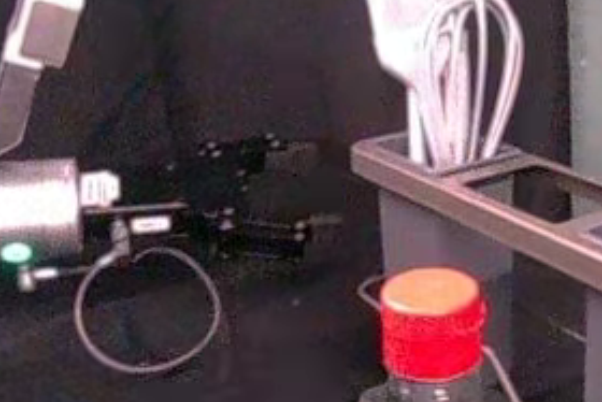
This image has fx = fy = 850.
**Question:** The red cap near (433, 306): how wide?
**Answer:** Around 0.028 metres.

